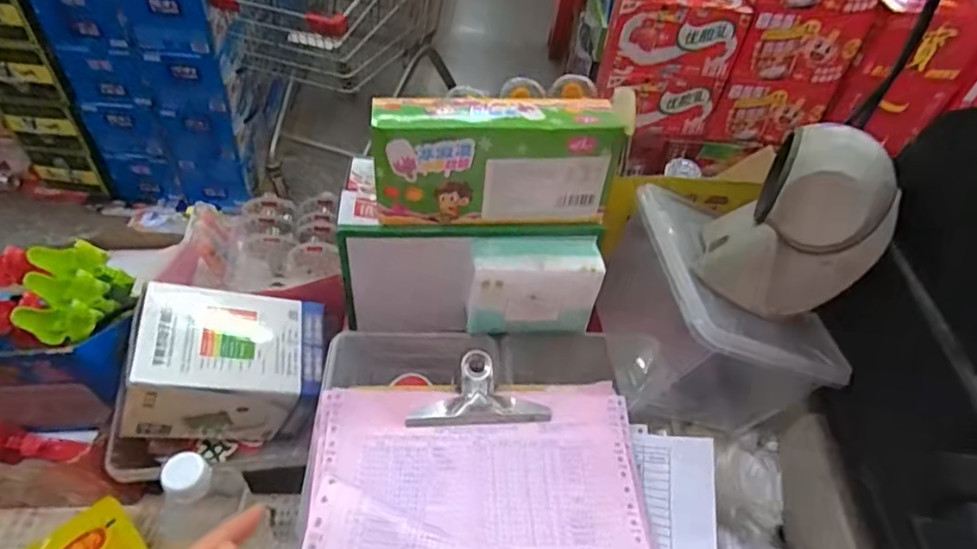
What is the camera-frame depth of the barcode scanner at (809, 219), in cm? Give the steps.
Edge pixels: (879, 142), (735, 303)
True span parallel to the image plane: about 16.7 cm
Apparent span = sqrt((879 - 735)^2 + (303 - 142)^2) = 216 px
Focal length: about 590 px
Depth = focal length * true span / apparent span = 590 * 16.7 / 216 = 45.6 cm
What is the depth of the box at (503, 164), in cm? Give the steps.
Edge pixels: (370, 147), (632, 135)
True span parallel to the image plane: about 23.0 cm
Apparent span = sqrt((632 - 370)^2 + (147 - 135)^2) = 262 px
Depth = focal length * true span / apparent span = 590 * 23.0 / 262 = 51.8 cm
